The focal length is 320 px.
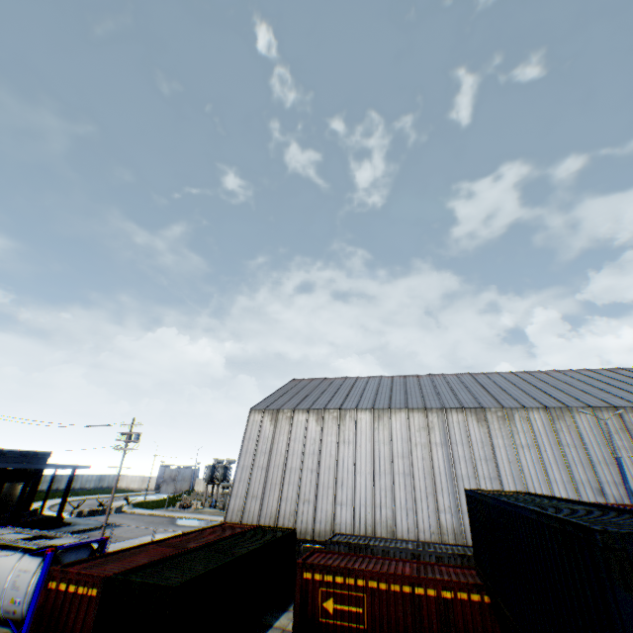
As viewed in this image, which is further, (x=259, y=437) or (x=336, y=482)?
(x=259, y=437)

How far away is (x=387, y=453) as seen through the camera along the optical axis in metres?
24.8

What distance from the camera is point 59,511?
3347 centimetres

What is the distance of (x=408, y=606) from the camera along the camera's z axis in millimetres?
11914

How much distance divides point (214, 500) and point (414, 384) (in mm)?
40030

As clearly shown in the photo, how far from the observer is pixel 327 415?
2794 cm

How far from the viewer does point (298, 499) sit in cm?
2433

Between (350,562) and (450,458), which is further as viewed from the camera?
(450,458)

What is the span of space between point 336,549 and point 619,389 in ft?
88.2

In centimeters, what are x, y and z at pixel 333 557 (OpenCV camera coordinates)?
(80, 1111, 1460)

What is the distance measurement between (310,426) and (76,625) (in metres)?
18.8

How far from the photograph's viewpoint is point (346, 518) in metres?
22.8

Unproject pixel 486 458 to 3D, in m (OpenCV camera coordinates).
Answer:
(12.27, 10.27, 22.89)

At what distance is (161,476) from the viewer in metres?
77.3

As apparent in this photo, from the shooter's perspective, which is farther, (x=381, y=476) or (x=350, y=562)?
(x=381, y=476)

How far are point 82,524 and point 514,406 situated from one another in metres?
45.3

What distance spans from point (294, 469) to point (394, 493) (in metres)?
7.98

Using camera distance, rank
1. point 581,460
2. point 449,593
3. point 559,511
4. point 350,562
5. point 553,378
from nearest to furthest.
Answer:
point 559,511 < point 449,593 < point 350,562 < point 581,460 < point 553,378

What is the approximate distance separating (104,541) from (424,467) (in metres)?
20.2

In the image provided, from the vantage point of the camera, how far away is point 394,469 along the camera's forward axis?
23969 millimetres

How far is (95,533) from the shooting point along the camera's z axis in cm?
3189

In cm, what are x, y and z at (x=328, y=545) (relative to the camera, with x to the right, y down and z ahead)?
(69, 1273, 1759)

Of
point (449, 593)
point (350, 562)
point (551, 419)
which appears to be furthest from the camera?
point (551, 419)
